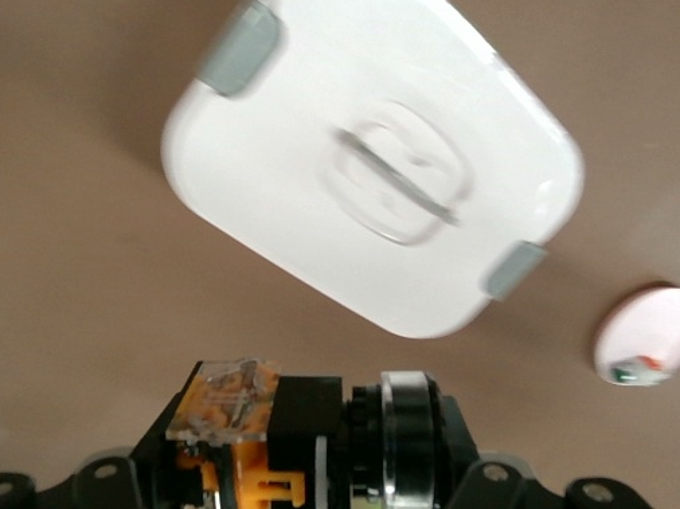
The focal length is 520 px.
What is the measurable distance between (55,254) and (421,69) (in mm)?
415

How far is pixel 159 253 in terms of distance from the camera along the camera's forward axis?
22.34 inches

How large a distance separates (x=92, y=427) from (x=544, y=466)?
0.73 m

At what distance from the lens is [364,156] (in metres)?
0.40

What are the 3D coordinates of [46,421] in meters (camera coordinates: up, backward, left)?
(-0.202, -0.638, 0.356)

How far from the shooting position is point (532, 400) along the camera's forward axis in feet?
2.69

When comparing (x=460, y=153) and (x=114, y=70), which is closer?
(x=460, y=153)

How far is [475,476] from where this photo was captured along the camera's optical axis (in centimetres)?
11.3

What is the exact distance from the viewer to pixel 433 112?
39.6 cm

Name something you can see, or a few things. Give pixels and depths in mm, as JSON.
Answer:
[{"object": "orange switch", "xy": [264, 466], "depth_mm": 118}]

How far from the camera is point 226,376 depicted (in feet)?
0.45

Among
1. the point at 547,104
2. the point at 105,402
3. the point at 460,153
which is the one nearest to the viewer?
the point at 460,153

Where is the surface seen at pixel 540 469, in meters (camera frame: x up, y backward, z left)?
(-0.376, -0.914, -0.352)

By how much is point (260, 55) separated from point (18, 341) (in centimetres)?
44.6

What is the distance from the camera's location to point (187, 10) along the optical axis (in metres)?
0.46

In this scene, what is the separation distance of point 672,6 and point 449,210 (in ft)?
1.25

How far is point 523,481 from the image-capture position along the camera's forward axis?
0.11m

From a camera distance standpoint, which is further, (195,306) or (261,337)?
(261,337)
